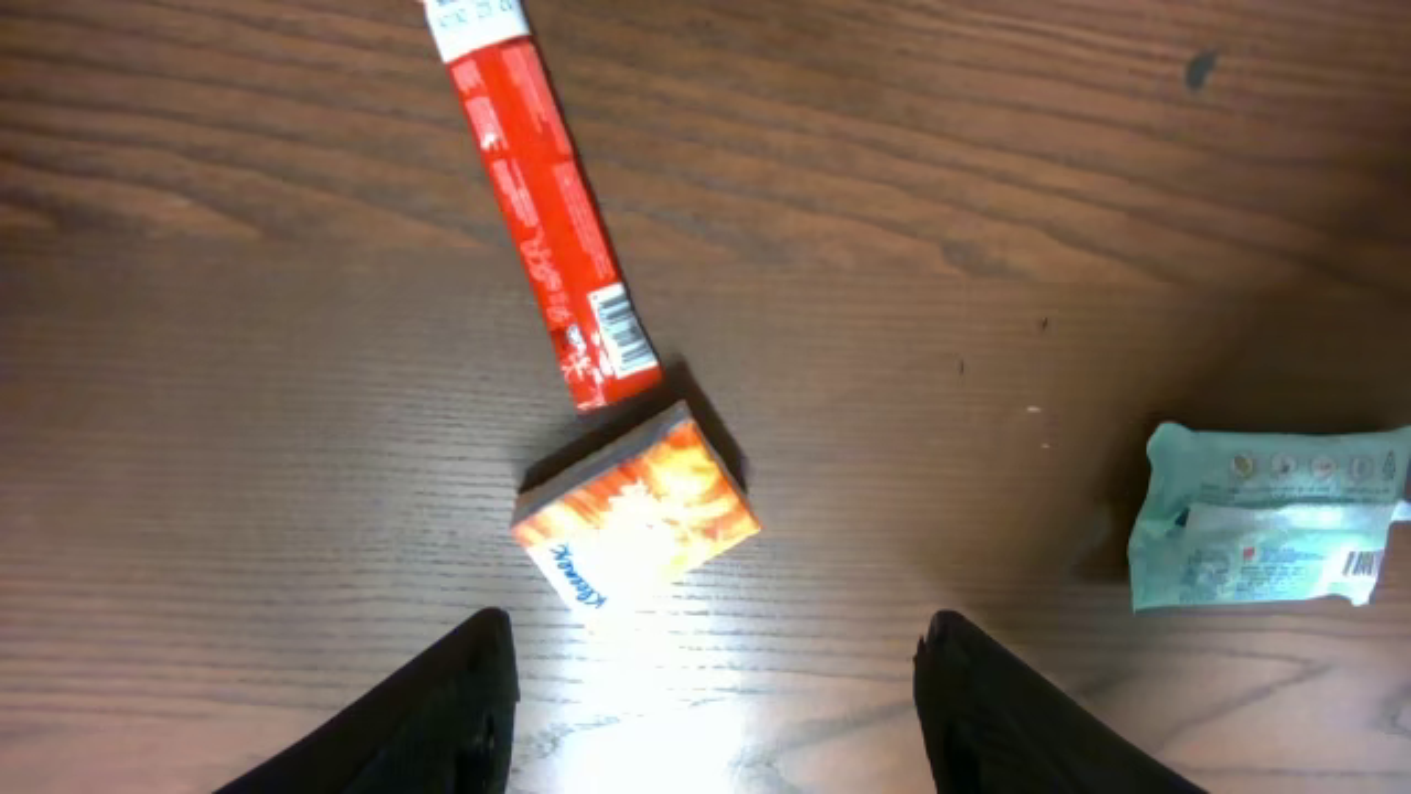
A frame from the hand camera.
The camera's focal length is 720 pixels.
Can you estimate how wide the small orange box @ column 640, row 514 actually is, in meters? ~0.072 m.
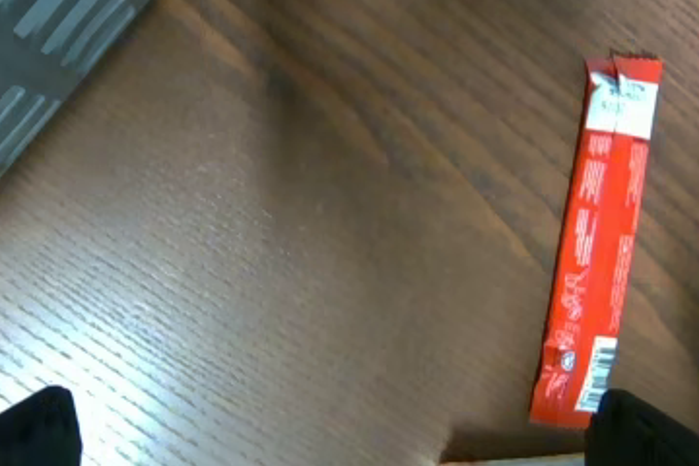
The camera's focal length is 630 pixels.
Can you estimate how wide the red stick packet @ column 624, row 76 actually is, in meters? ~0.029 m.
